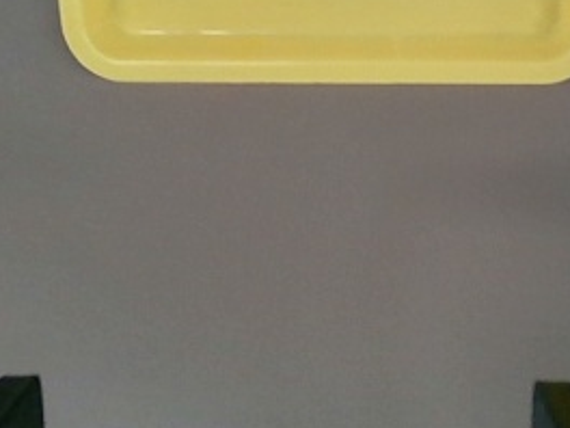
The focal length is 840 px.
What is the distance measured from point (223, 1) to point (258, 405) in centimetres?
30.0

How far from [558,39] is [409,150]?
11.9 centimetres

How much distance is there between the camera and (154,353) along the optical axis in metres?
0.64

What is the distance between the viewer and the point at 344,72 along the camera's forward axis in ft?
1.67

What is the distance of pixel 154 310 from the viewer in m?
0.62

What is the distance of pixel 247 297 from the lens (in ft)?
2.00

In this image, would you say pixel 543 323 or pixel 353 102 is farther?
pixel 543 323

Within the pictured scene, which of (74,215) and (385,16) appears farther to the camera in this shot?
(74,215)

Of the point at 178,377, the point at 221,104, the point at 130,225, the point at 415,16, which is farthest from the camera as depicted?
the point at 178,377

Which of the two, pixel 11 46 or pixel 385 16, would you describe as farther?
pixel 11 46

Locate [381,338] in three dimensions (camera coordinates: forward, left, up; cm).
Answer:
(60.6, -6.9, -8.6)

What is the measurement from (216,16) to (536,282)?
0.918 ft

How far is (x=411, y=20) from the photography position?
0.51 metres

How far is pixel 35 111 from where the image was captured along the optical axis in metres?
0.57

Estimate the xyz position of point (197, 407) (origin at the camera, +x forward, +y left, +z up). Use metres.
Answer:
(0.652, 0.064, -0.141)

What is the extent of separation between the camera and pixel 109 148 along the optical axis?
1.888ft

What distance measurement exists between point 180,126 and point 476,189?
201mm

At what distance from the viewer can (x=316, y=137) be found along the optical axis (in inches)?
21.71

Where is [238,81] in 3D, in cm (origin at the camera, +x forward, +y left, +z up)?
(52.0, 2.9, 8.3)

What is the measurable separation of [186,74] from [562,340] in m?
0.32

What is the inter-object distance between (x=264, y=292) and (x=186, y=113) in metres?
0.14

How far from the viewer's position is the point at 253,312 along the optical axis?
0.61 m

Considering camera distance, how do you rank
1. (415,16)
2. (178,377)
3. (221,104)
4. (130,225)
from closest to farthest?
(415,16) < (221,104) < (130,225) < (178,377)
